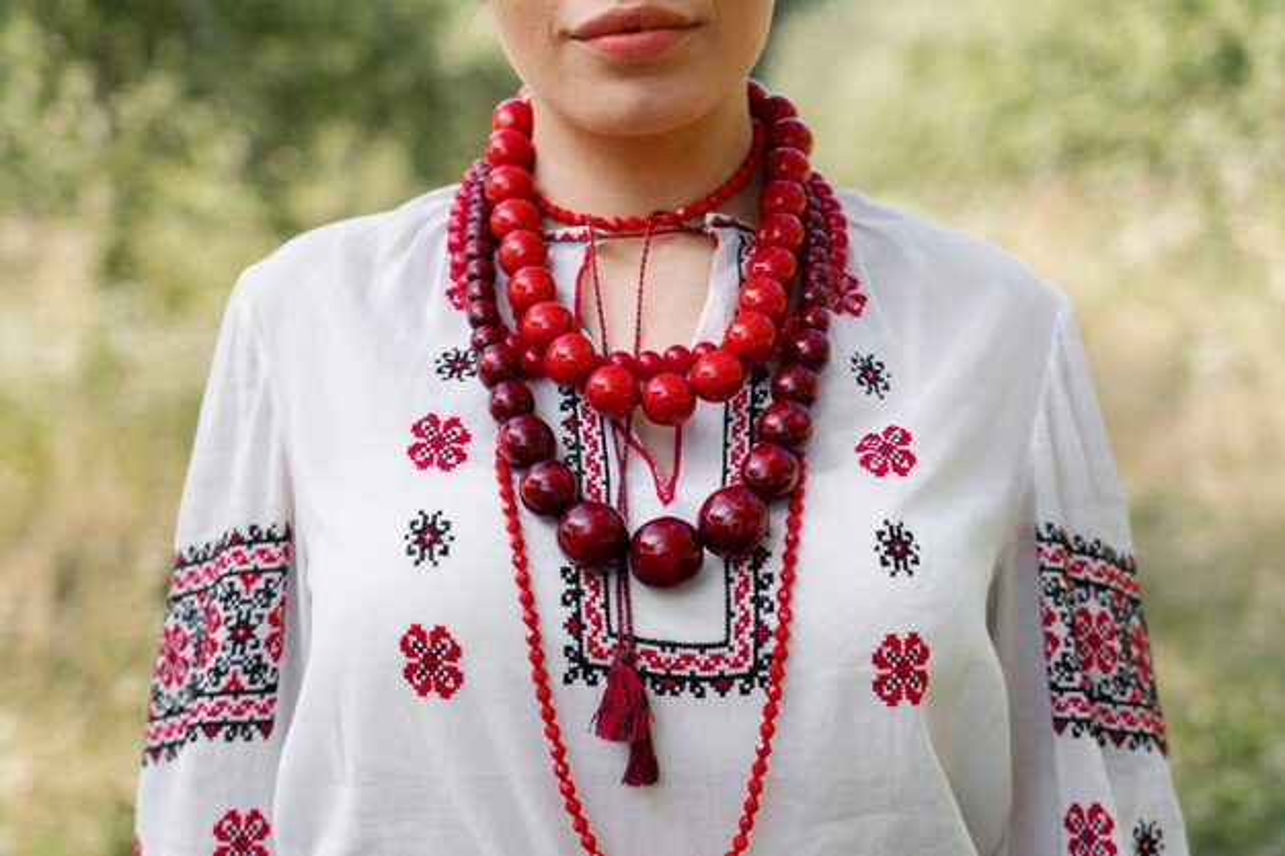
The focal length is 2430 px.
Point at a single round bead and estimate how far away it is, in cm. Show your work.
Pixel: (666, 553)
Endpoints: (631, 565), (698, 540)
Apparent size = √((698 − 631)² + (565 − 540)²) = 72 px
True size ≈ 3.4 cm
Depth = focal length × true size ÷ apparent size = 2430 × 3.4 ÷ 72 = 114.8 cm
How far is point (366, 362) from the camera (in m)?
1.214
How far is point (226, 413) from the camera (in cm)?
124.8
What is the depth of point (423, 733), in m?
1.143
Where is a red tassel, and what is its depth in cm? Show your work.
Pixel: (622, 707)
Endpoints: (620, 742), (625, 657)
Apparent size = √((625 − 620)² + (742 − 657)²) = 85 px
True size ≈ 3.9 cm
Depth = focal length × true size ÷ apparent size = 2430 × 3.9 ÷ 85 = 111.5 cm
